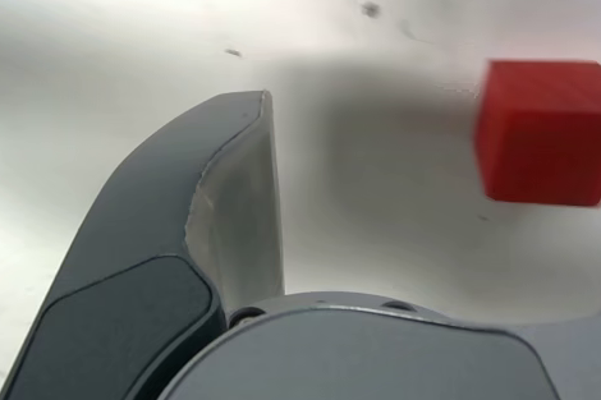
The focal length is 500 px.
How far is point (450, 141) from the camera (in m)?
0.22
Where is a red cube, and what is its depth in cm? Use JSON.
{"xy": [555, 122], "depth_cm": 16.5}
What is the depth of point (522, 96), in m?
0.17
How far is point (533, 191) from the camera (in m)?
0.18
